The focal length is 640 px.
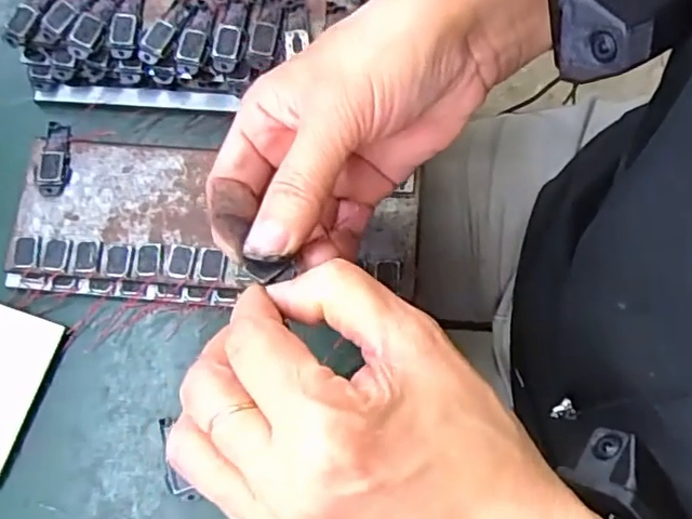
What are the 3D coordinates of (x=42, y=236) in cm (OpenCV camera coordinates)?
(-15.1, -1.2, 32.0)

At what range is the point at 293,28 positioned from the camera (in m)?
0.325

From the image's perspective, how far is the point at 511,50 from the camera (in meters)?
0.252

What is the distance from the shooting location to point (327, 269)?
0.211 metres

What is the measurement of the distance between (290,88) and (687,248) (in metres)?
0.156

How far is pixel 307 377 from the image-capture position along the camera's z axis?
0.183 meters

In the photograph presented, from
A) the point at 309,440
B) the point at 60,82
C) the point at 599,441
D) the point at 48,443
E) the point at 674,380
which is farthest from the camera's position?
the point at 60,82

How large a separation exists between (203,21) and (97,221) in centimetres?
11.5

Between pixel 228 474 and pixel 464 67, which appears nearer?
pixel 228 474

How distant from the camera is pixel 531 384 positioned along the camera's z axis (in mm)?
386

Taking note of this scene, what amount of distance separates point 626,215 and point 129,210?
0.761 feet

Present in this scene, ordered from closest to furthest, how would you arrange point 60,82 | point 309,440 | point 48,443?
point 309,440 < point 48,443 < point 60,82

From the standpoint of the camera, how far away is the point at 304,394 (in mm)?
178

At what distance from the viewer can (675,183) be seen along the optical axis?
0.235 meters

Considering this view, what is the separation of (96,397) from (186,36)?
0.185 meters

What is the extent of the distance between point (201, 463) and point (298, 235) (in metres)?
0.083

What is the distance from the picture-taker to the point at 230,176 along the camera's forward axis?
25.5 cm

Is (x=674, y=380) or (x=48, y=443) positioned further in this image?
(x=48, y=443)

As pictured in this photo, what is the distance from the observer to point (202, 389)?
0.648 ft

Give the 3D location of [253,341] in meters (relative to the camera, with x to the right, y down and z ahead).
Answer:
(-0.028, 0.025, 0.193)

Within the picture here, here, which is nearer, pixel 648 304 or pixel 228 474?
pixel 228 474

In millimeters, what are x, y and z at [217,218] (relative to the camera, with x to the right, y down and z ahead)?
(-49, -15, 243)

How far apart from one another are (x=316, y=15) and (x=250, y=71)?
0.044m
